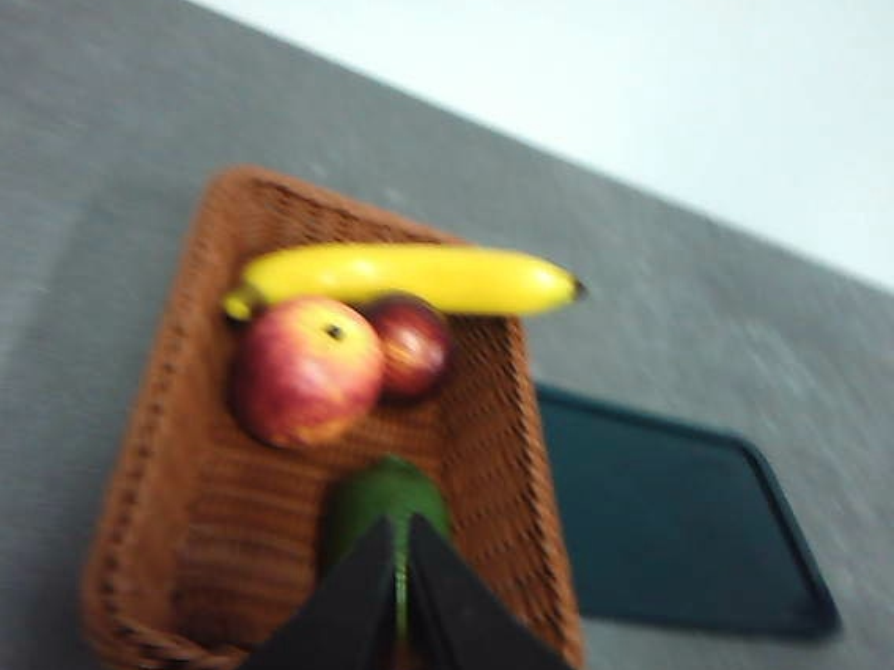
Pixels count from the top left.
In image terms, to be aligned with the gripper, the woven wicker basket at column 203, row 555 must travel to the right.
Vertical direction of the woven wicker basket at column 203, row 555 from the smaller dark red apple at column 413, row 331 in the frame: down
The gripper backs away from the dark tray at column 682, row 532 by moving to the left.
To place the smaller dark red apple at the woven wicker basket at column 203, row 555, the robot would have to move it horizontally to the left in the image.
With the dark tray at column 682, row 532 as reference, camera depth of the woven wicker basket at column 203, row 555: closer.
